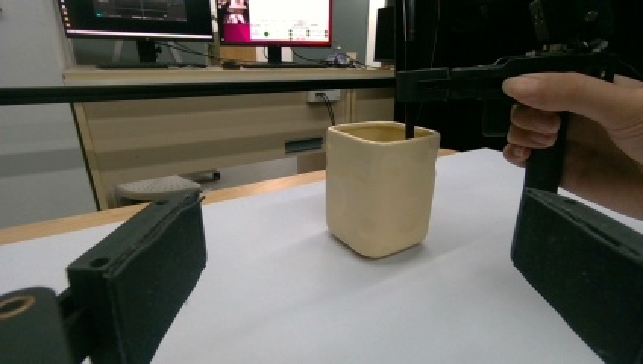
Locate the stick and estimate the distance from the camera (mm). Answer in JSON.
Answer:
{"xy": [408, 129], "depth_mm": 290}

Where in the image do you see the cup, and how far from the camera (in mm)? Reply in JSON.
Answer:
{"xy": [384, 188], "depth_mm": 267}

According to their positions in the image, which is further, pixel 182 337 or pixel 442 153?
pixel 442 153

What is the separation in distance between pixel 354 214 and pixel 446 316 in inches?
4.20

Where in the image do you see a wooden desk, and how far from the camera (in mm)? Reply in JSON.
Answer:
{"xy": [228, 114], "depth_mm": 1407}

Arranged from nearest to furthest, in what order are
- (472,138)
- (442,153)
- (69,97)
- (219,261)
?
1. (219,261)
2. (442,153)
3. (69,97)
4. (472,138)

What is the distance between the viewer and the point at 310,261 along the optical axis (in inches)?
11.66

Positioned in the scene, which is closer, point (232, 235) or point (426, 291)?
point (426, 291)

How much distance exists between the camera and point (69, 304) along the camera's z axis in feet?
0.182

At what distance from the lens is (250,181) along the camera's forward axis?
212.2 centimetres

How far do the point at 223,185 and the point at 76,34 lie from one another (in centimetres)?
102.5

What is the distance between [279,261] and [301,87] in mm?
967

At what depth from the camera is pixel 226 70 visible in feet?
4.401

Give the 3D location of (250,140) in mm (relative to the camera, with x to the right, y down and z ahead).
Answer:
(-324, -192, 1502)

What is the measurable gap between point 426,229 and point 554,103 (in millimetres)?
153

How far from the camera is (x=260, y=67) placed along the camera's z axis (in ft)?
5.406

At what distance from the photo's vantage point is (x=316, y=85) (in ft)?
3.925

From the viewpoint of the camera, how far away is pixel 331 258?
11.81 inches

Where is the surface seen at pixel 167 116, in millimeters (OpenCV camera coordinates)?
(-607, -261, 1288)

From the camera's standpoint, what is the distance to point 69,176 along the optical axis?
1160mm
